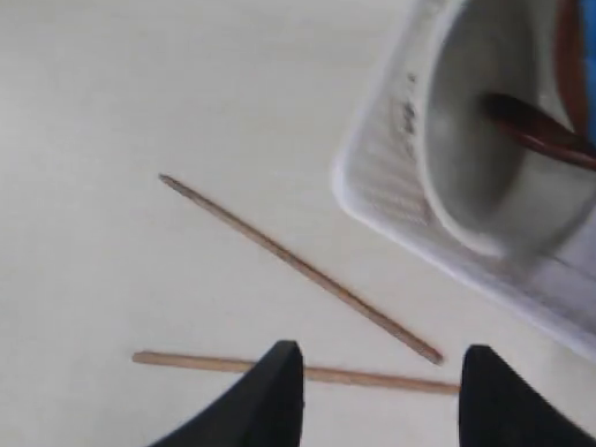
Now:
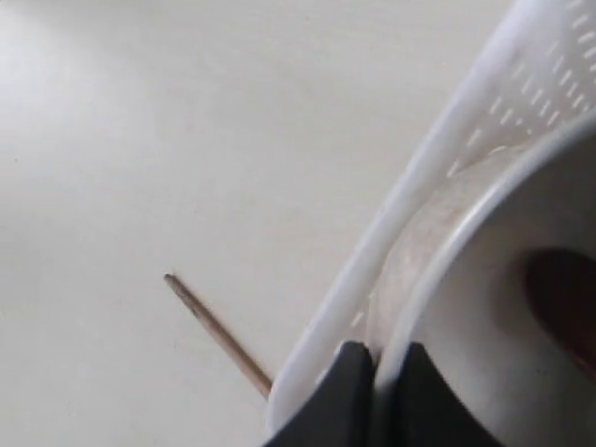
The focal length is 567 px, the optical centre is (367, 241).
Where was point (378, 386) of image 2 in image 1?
on the gripper
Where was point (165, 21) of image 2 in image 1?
out of view
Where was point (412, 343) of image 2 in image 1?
on the gripper
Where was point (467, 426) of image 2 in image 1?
on the gripper
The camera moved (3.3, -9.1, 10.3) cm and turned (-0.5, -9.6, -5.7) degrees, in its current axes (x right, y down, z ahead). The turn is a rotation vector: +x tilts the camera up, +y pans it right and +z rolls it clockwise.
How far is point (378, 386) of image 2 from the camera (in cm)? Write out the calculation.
In image 1: it moves with the camera, so can't triangulate
Depth: about 10.0 cm
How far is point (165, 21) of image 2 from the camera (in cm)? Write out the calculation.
In image 1: out of view, so can't triangulate
Depth: about 35.7 cm
